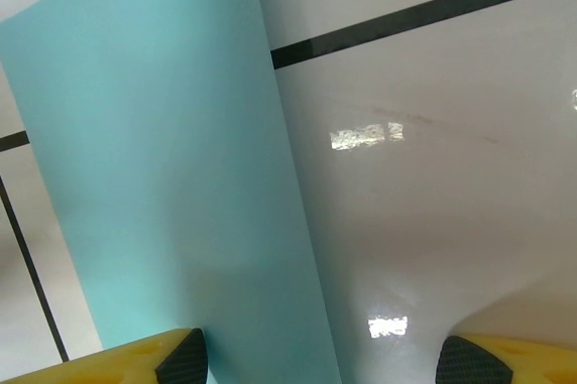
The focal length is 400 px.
Query: Quick one: fingertip distance to the turquoise sheet near <139, 72> (cm)? A rough figure will do. Format: JSON
Result: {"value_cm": 8}
